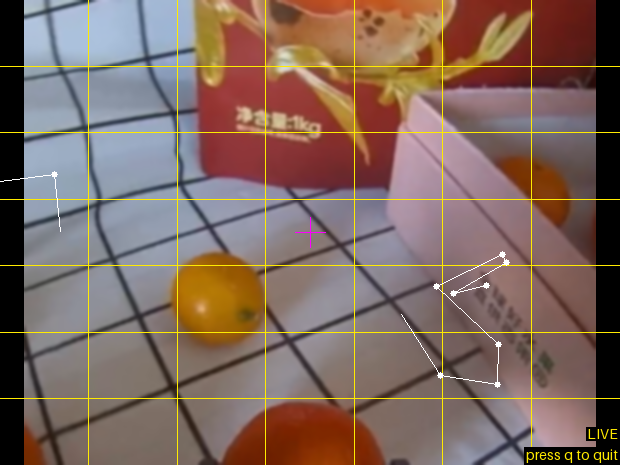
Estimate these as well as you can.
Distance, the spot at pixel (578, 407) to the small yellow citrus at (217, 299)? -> They're about 5.0 in apart.
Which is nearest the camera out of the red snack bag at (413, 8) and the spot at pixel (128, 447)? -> That's the spot at pixel (128, 447).
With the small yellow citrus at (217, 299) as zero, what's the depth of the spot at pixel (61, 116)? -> 2.1 in farther.
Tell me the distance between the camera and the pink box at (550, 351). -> Approximately 6.8 in.
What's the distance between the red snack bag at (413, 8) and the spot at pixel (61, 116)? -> About 6.5 in, straight-line.
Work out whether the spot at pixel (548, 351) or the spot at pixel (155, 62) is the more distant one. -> That would be the spot at pixel (155, 62).
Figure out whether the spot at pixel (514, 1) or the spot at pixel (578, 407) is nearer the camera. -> The spot at pixel (578, 407) is nearer the lens.
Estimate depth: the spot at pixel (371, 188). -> The depth is 11.5 in.
